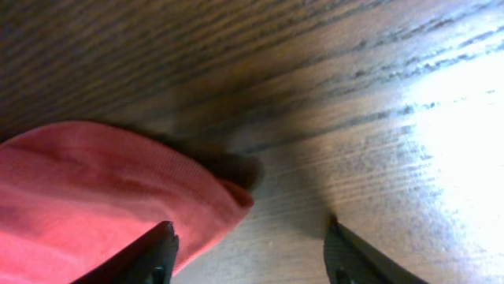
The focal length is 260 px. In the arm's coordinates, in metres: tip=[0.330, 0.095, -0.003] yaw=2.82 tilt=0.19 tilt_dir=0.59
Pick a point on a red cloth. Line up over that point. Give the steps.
Red cloth: pixel (95, 181)
Spot straight below the gripper: (251, 221)
Error right in the image ≈ -0.053 m
Error up in the image ≈ 0.022 m
Image right, in the arm's axes = (cos(yaw), sin(yaw)) = (cos(2.82), sin(2.82)) = (-0.949, 0.316)
Image up, in the arm's axes = (-sin(yaw), cos(yaw)) = (-0.316, -0.949)
Move = error right × image right + error up × image up = -0.053 × (-0.949, 0.316) + 0.022 × (-0.316, -0.949) = (0.043, -0.038) m
New position = tip + move = (0.330, 0.095) + (0.043, -0.038) = (0.373, 0.057) m
Length of the move = √(0.043² + (-0.038)²) = 0.057 m
Lined up already (within 0.02 m)? 0.057 ≥ 0.02, so no
